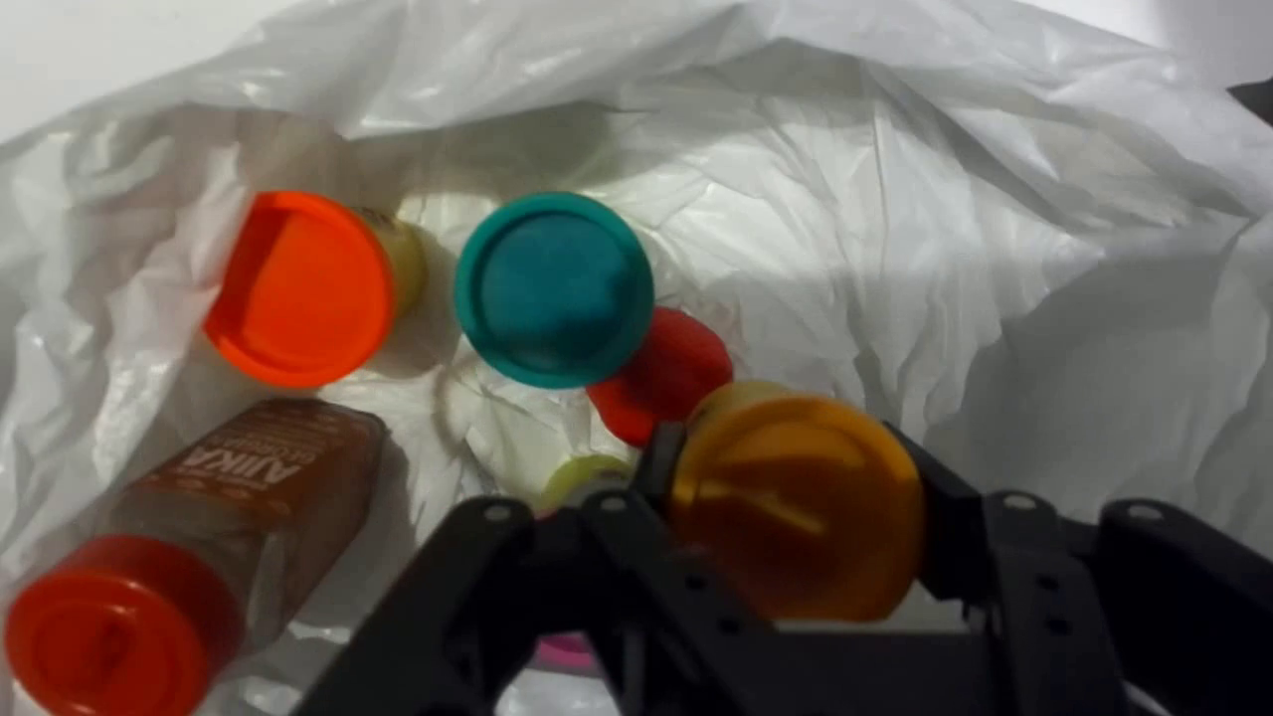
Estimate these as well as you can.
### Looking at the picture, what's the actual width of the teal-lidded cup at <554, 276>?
50 mm

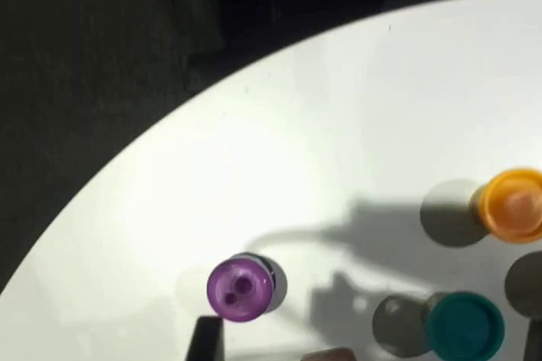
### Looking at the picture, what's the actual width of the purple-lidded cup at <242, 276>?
46 mm

